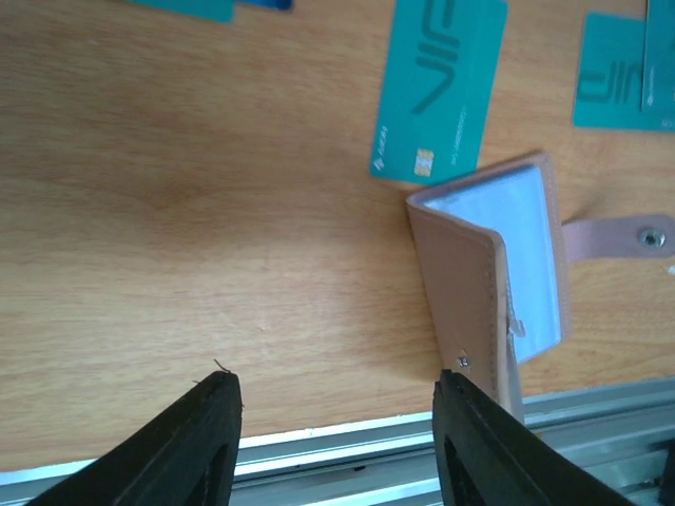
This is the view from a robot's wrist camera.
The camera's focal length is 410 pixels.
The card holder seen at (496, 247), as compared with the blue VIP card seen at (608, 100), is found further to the left in the image.
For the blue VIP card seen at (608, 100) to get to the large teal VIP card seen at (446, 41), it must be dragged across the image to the left.
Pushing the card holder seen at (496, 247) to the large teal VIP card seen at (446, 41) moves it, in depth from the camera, farther
